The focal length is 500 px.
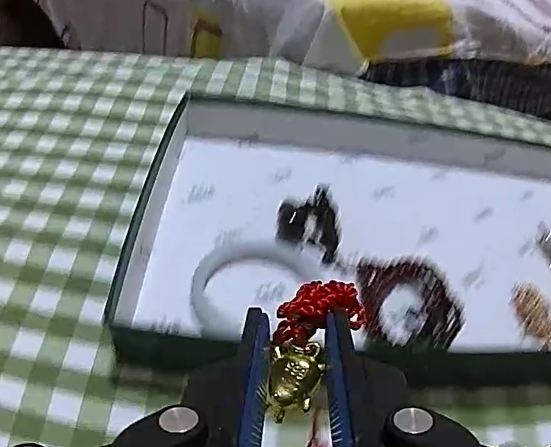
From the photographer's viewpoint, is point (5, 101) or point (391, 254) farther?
point (5, 101)

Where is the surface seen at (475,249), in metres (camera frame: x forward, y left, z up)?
(0.303, -0.128, -0.017)

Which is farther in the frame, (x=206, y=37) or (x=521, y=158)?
(x=206, y=37)

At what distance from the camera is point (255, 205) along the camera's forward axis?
31.1 cm

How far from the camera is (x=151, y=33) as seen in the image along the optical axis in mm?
806

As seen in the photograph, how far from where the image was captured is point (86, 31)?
1085 mm

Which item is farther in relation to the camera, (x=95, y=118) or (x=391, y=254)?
(x=95, y=118)

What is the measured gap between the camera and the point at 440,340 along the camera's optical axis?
23.1cm

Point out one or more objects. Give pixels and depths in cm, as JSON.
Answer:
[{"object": "gold charm", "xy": [294, 378], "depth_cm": 11.8}, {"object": "red knot", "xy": [319, 301], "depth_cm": 13.2}]

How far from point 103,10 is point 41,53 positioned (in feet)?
1.755

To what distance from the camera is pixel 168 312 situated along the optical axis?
24.0 centimetres

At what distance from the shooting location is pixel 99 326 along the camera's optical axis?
0.749 ft

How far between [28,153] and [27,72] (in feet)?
0.655

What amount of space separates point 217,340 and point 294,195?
150 mm

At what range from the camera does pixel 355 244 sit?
0.295 metres

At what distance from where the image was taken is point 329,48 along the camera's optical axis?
1.701ft

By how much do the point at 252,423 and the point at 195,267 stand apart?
187 mm

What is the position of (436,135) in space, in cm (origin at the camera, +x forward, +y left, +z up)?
(36.1, -12.2, 6.7)
